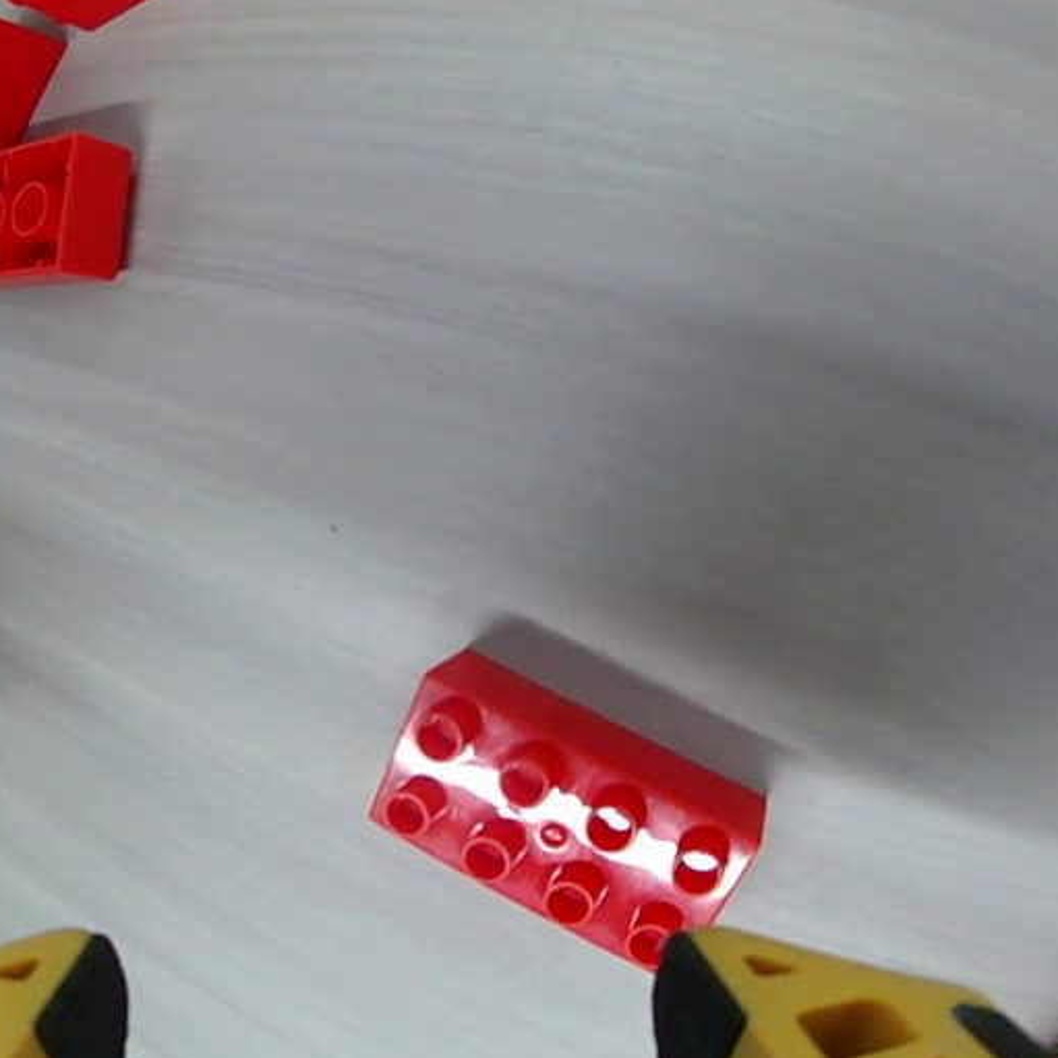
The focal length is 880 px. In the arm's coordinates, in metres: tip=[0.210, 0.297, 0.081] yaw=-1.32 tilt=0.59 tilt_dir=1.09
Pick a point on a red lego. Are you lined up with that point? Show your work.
Red lego: pixel (584, 823)
Where the gripper would land: (557, 828)
Gap right in the picture ≈ 0.006 m
Gap up in the picture ≈ 0.002 m
Picture right, in the arm's axes = (cos(yaw), sin(yaw)) = (cos(-1.32), sin(-1.32)) = (0.248, -0.969)
Picture up, in the arm's axes = (-sin(yaw), cos(yaw)) = (0.969, 0.248)
Move = gap right × picture right + gap up × picture up = 0.006 × (0.248, -0.969) + 0.002 × (0.969, 0.248) = (0.003, -0.005) m
Target = tip + move = (0.210, 0.297) + (0.003, -0.005) = (0.213, 0.292) m
Length of the move = √(0.003² + (-0.005)²) = 0.006 m
Lined up (within 0.02 m)? 0.006 < 0.02, so yes
